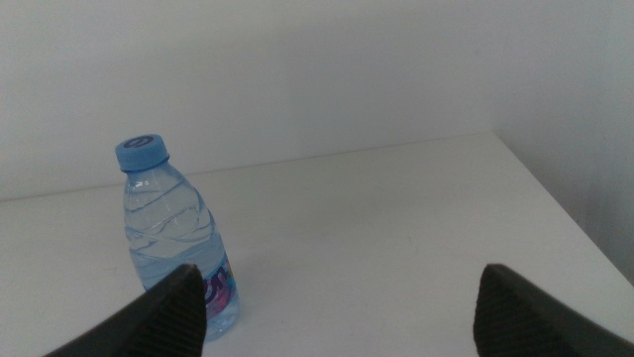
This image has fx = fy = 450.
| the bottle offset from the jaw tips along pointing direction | 7 in |
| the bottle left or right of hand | left |
